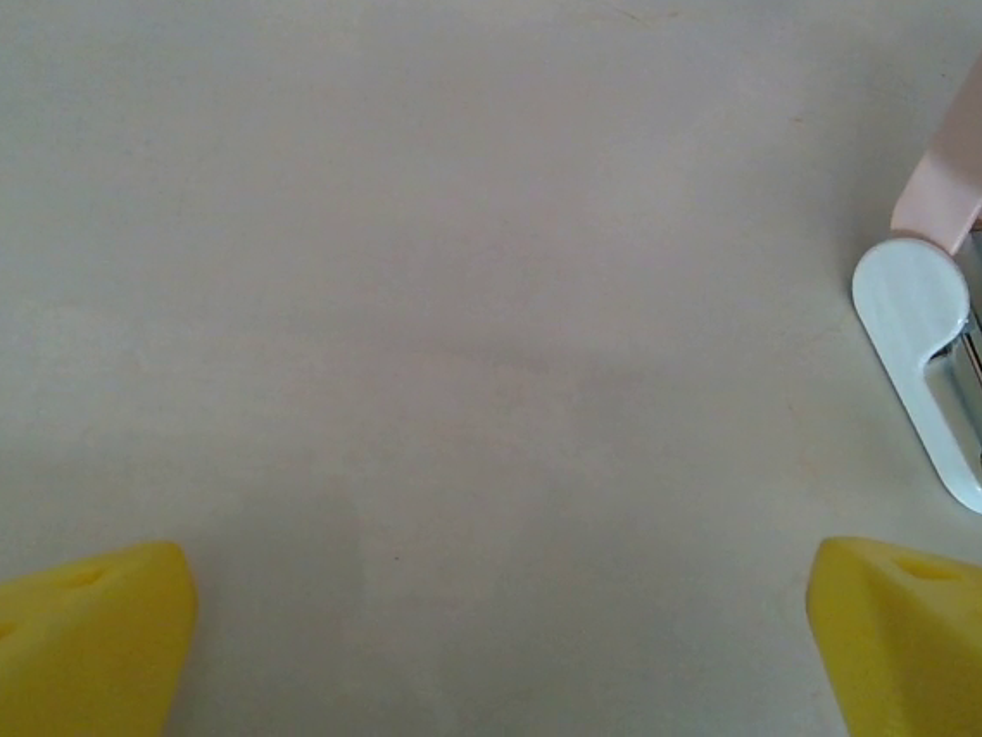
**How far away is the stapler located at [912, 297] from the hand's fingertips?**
11.4 centimetres.

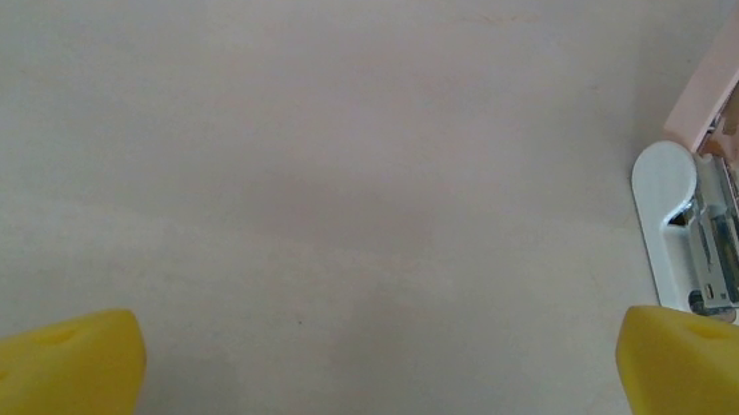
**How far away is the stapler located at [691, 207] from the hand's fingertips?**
13.1 centimetres.

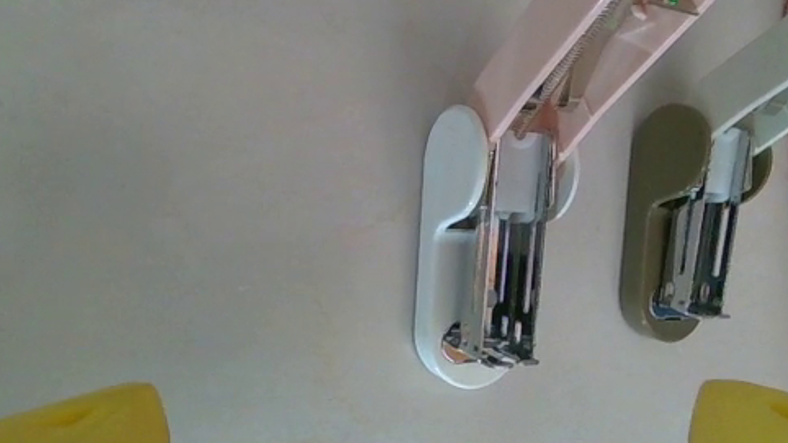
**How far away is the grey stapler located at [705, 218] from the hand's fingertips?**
11.2 centimetres.

